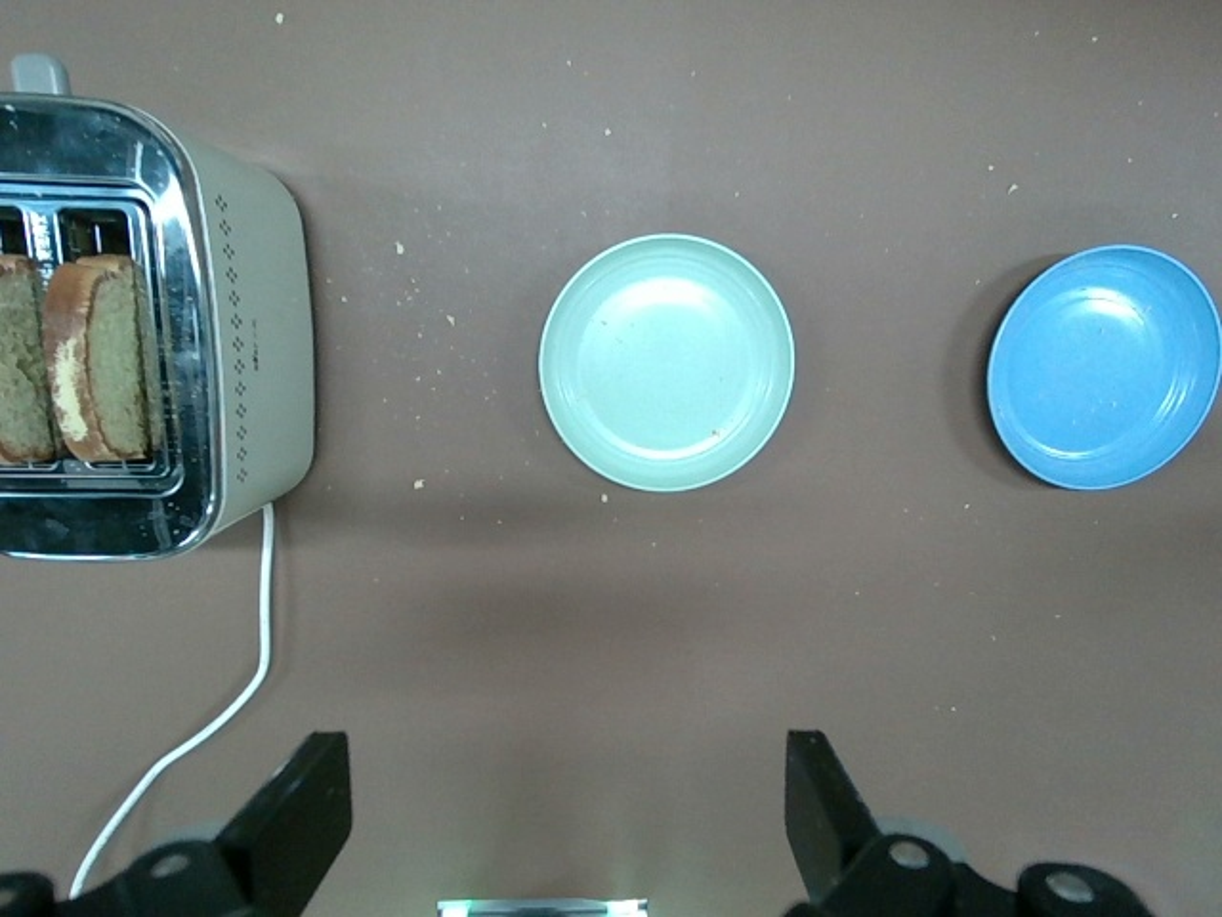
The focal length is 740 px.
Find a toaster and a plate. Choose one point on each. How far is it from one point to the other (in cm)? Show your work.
Toaster: pixel (100, 180), depth ≈ 37.7 cm
Plate: pixel (669, 339), depth ≈ 58.7 cm
Difference in the image plane ≈ 31.1 cm
Depth difference = 58.7 − 37.7 = 21.0 cm
Total distance = √(difference in the image plane² + depth difference²) = √(31.1² + 21.0²) = 37.5 cm
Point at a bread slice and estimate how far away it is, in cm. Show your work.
Pixel: (96, 295)
Opposite edges: (90, 256), (100, 461)
Apparent size = √((100 − 90)² + (461 − 256)²) = 205 px
True size ≈ 10.3 cm
Distance from the camera = focal length × true size ÷ apparent size = 740 × 10.3 ÷ 205 = 37.2 cm
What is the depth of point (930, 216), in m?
0.59
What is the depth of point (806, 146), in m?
0.57
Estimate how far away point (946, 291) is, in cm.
59.8
